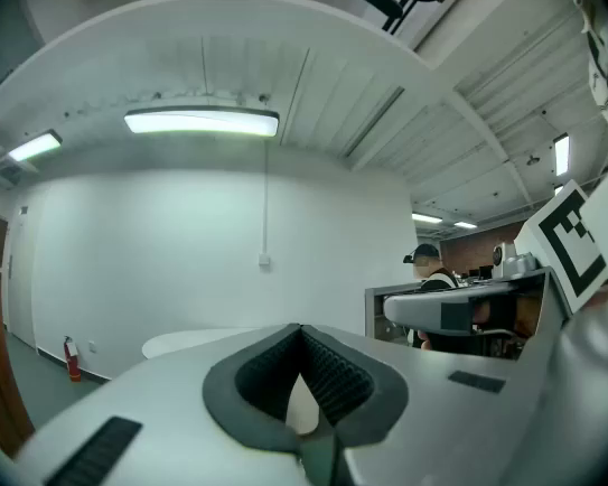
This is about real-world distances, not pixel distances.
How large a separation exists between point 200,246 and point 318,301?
44.73 inches

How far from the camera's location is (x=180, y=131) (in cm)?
130.6

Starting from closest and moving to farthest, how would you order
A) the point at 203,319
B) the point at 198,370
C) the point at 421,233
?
the point at 198,370, the point at 203,319, the point at 421,233

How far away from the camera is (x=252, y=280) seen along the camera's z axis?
1.363m

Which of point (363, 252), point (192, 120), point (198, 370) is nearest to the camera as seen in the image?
point (198, 370)

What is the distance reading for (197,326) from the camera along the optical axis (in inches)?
45.31

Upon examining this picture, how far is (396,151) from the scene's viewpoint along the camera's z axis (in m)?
1.842

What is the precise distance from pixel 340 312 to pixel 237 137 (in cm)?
207.1

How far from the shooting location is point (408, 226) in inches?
80.37

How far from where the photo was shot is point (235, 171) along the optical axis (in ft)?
4.909

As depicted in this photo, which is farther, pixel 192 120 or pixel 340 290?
pixel 340 290

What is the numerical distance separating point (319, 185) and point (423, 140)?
1416 mm

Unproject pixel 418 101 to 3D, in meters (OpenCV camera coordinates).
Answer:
(0.978, -1.200, 1.021)

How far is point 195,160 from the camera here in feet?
4.563

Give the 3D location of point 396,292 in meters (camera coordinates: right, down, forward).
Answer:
(0.981, 0.527, 1.628)

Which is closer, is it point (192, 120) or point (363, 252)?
point (192, 120)

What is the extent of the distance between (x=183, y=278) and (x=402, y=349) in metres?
1.548

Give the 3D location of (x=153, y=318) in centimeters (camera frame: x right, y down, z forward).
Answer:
(-123.3, 63.0, 104.6)

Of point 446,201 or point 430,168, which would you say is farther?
point 446,201

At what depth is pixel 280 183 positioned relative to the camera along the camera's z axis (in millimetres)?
1612

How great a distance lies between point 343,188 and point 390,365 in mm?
1935

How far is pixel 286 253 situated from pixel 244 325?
70.8cm

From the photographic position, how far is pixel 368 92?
1121 mm
